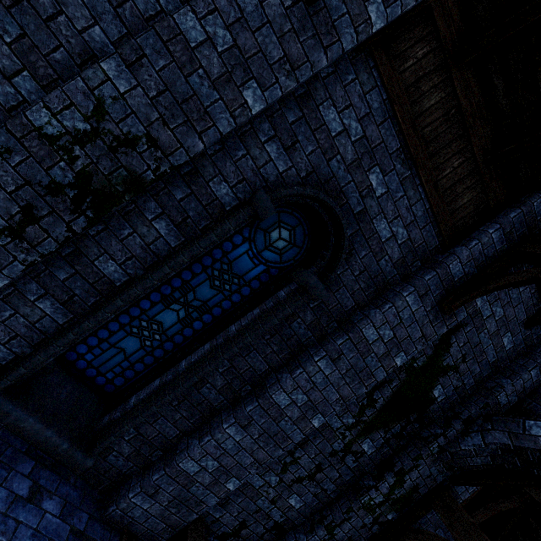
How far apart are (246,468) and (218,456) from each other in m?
0.50

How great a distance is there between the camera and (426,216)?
147 inches

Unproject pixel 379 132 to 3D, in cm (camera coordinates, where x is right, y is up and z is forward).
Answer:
(132, 167, 328)

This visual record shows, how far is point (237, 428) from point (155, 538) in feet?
6.52

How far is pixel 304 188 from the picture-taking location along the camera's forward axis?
3000 millimetres

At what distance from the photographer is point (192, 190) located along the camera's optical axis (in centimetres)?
297

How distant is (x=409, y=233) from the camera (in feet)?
12.3

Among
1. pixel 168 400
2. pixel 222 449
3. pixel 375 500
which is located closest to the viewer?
pixel 168 400

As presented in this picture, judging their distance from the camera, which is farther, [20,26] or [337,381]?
[337,381]

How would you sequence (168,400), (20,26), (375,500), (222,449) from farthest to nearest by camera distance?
(375,500), (222,449), (168,400), (20,26)

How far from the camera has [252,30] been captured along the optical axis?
247cm

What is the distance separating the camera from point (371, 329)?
367 cm

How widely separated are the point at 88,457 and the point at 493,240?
591cm

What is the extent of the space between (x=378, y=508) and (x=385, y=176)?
5525mm

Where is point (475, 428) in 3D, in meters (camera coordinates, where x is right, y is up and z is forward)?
(3.52, -2.71, 4.65)

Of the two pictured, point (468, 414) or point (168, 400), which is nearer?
point (168, 400)

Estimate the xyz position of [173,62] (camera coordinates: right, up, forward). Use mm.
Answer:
(-856, 1843, 2393)

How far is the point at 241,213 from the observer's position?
2887 mm

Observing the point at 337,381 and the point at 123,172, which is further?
the point at 337,381

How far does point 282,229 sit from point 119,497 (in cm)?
416

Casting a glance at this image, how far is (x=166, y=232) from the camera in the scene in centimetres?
302

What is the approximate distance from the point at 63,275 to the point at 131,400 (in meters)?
1.78

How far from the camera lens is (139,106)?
2422 mm
